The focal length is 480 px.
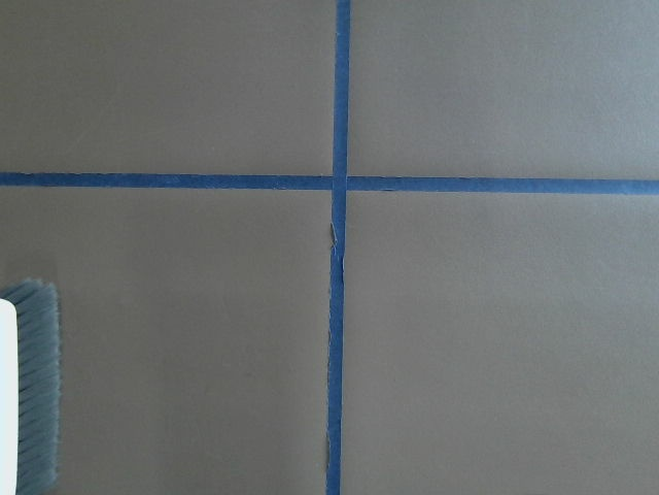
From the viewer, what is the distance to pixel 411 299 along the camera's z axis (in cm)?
33.7

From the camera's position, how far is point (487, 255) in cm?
33.5

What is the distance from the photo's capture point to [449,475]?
1.102ft

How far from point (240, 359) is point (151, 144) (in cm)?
16.7

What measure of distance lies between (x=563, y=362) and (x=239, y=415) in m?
0.232

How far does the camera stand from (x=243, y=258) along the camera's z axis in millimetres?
341

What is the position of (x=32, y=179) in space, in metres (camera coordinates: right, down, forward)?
(-0.217, -0.048, 0.345)

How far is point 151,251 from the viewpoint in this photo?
1.125ft

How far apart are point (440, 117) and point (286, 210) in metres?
0.127

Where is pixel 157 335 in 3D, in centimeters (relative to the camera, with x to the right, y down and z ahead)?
(-12.5, 6.5, 34.3)

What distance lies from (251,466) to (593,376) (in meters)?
0.250

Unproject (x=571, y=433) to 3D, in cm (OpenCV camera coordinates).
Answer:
(16.9, 13.2, 33.3)

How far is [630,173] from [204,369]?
33.1 cm

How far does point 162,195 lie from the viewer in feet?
1.123

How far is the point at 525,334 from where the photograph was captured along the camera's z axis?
0.334 metres

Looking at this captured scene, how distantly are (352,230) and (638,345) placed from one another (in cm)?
21.6

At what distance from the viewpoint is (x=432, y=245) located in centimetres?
33.6

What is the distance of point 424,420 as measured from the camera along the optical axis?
337 mm
